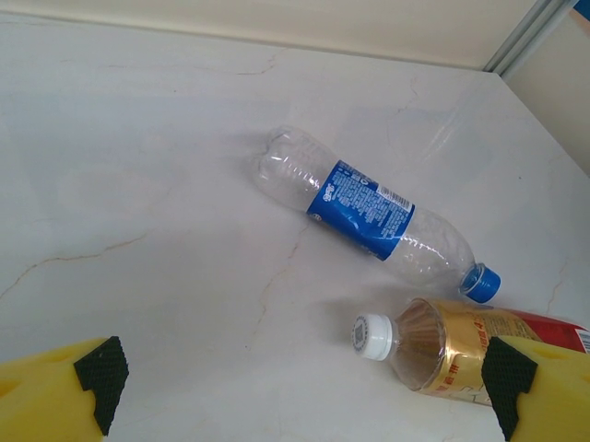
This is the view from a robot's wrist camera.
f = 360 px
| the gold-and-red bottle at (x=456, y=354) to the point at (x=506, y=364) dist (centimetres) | 16.2 |
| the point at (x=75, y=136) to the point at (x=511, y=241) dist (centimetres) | 44.9 |
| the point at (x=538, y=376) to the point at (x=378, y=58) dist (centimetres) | 60.9 |
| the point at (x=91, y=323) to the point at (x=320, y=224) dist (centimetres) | 19.5 |
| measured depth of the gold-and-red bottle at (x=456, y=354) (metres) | 0.226 |
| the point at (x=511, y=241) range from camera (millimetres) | 402 |
